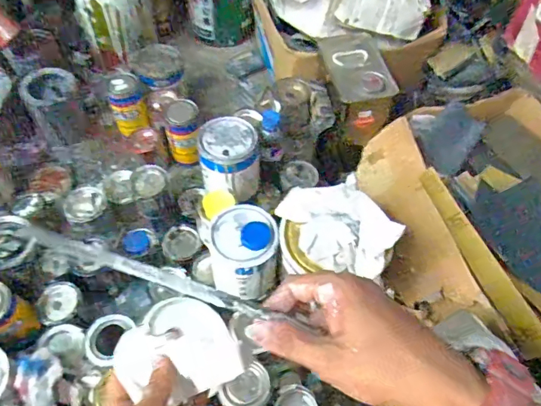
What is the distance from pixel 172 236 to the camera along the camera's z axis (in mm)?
824

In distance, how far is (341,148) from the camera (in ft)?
2.822

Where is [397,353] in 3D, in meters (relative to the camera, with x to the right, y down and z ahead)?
(0.082, 0.097, 0.300)

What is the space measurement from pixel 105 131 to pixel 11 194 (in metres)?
0.232

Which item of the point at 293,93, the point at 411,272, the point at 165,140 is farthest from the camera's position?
the point at 165,140

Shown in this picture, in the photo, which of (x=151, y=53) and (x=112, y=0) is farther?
(x=151, y=53)

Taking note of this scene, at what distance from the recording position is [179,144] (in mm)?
932

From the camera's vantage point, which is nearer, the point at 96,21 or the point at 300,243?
the point at 300,243

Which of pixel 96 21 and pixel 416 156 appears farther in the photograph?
pixel 96 21

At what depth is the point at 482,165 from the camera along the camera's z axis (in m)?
0.864

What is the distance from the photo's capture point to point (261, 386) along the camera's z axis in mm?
626

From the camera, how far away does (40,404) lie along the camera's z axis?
615 mm

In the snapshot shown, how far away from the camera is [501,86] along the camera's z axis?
37.22 inches

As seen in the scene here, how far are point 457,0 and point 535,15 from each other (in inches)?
7.03

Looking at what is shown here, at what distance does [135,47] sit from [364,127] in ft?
1.906

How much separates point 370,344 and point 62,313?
605 millimetres

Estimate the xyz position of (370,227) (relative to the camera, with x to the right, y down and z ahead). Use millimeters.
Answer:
(143, 35, 665)

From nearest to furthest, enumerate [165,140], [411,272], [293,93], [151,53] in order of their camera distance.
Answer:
[411,272] < [293,93] < [165,140] < [151,53]

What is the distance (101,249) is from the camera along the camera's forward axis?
31.29 inches

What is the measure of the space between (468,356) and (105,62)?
3.421 ft

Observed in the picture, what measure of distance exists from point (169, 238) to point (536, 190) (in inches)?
25.12

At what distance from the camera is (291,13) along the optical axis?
35.64 inches

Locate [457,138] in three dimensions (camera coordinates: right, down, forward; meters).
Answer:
(0.356, -0.123, 0.883)
